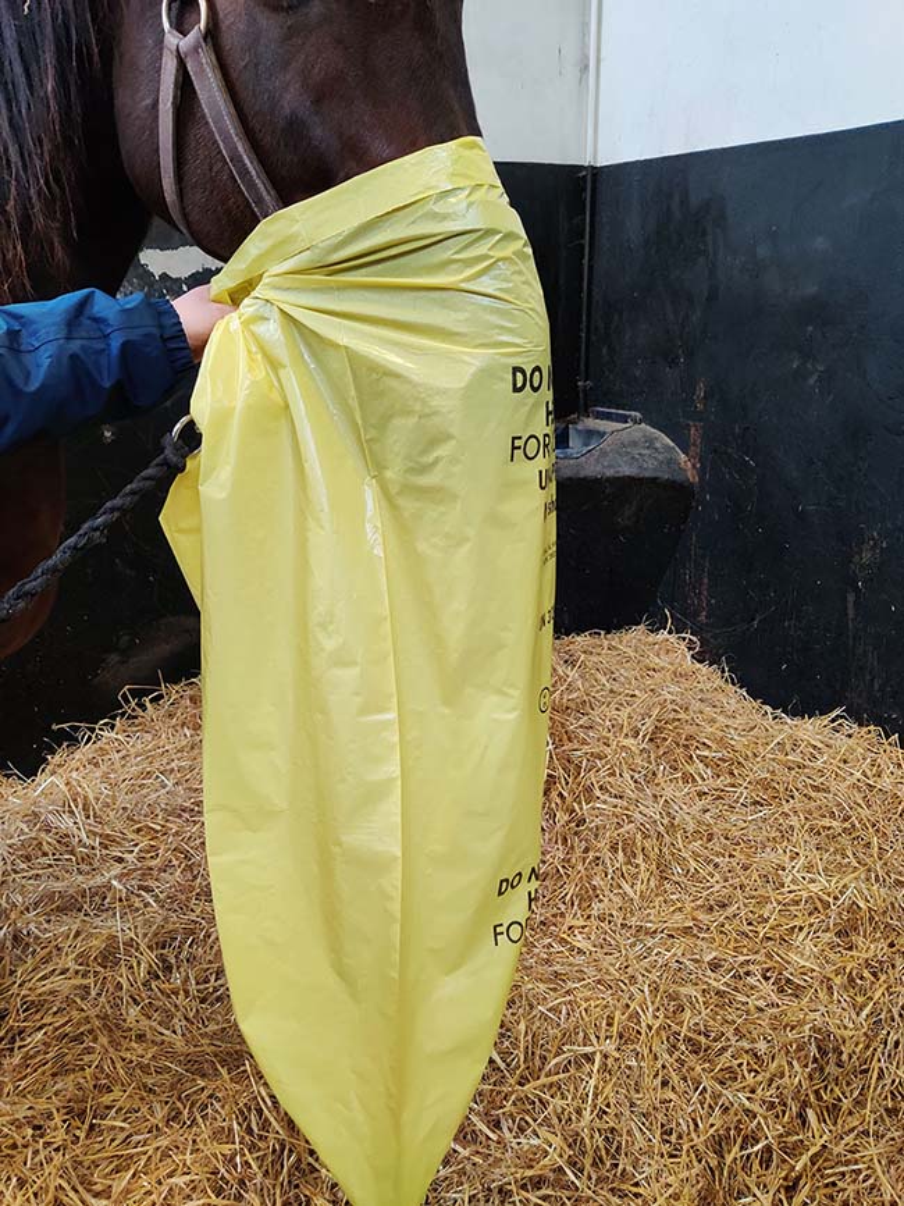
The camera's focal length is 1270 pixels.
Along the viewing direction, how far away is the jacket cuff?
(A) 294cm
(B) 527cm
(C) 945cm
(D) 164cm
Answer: (D)
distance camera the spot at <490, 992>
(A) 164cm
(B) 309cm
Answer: (A)
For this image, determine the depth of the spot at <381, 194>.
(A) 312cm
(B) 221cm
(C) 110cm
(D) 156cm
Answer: (D)
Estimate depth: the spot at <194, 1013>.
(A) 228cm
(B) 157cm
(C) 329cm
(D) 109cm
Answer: (A)
